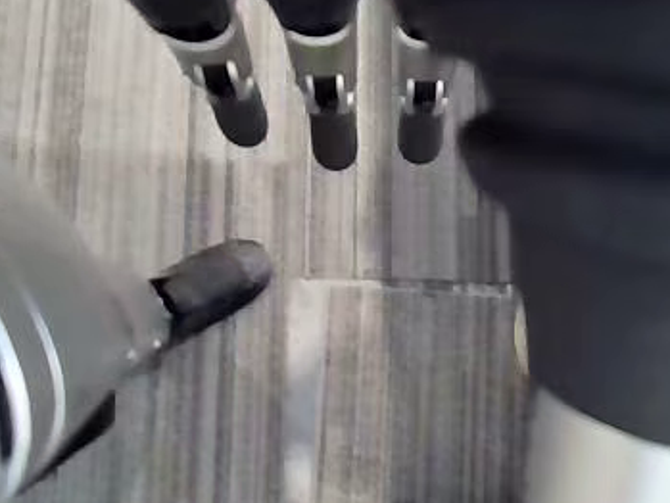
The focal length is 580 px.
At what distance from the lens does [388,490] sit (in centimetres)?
55.9

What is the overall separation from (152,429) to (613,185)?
55.6cm

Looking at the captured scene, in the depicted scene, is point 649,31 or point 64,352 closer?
point 649,31

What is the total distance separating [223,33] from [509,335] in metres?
0.519

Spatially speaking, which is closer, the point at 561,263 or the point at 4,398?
the point at 561,263

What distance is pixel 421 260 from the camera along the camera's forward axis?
590mm

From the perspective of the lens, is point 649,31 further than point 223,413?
No

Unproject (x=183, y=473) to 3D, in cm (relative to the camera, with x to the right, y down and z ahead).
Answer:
(-13.4, 19.9, 54.4)

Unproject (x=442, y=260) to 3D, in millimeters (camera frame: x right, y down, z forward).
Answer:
(112, 9, 593)

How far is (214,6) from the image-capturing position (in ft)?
0.393

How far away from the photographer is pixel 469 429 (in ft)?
1.885

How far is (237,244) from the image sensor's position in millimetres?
565

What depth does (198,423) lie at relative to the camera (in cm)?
54.9

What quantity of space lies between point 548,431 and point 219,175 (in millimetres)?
542

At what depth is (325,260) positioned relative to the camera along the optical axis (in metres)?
0.579

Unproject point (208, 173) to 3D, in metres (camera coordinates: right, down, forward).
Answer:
(-0.121, -0.075, 0.575)

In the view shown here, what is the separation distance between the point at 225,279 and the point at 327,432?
17.5 cm

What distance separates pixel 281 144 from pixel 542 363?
54.8 cm

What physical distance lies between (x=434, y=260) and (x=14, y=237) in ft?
1.505

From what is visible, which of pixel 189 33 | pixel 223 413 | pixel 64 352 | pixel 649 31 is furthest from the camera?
pixel 223 413

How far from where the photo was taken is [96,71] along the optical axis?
57.3 centimetres

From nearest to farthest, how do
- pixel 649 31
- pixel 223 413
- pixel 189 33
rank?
pixel 649 31 < pixel 189 33 < pixel 223 413

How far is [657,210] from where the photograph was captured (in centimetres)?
4.4
